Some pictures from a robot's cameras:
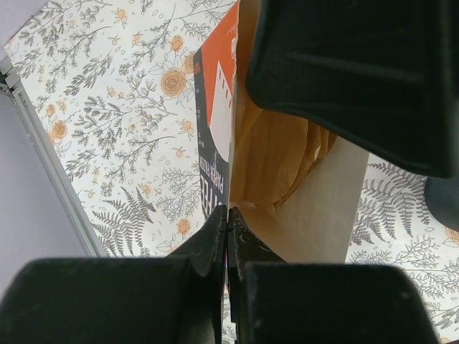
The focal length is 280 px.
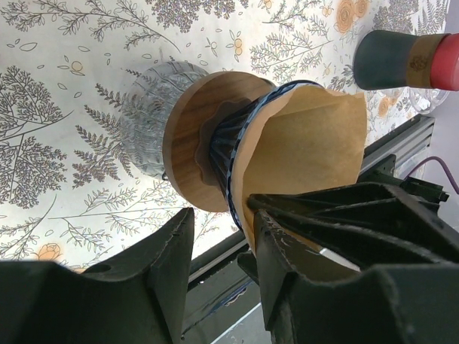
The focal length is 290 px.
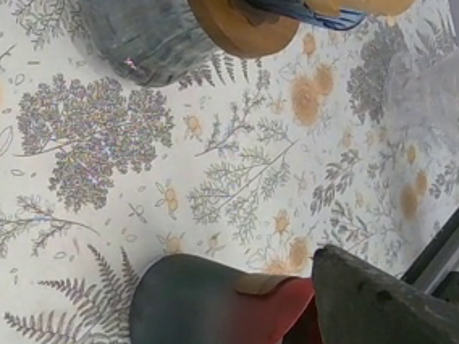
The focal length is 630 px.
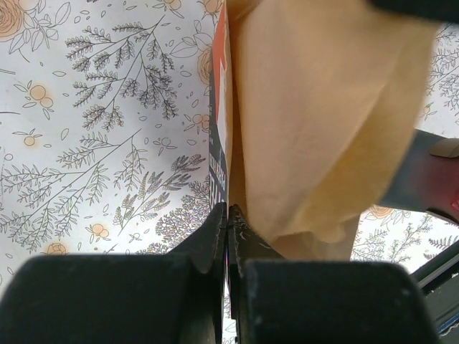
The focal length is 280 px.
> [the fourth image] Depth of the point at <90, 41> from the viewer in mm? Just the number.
236
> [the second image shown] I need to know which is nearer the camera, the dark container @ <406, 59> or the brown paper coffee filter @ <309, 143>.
brown paper coffee filter
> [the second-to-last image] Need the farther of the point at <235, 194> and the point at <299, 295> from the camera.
point at <235, 194>
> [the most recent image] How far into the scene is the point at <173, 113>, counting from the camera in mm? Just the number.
260
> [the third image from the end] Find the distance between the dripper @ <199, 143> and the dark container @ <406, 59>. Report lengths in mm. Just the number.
369
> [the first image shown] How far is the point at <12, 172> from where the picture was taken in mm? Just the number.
477
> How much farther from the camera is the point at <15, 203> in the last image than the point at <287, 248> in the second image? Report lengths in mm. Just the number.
157
